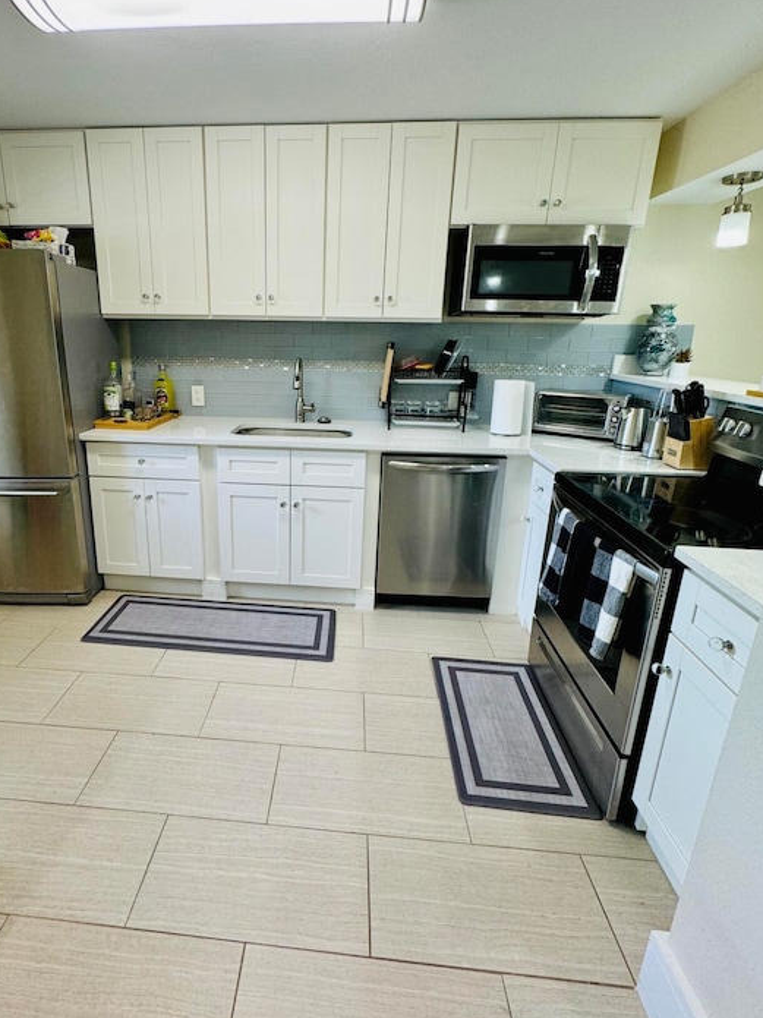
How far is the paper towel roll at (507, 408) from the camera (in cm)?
262.1
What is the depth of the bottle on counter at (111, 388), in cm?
276.0
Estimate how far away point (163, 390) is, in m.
3.031
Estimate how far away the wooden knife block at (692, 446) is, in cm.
197.3
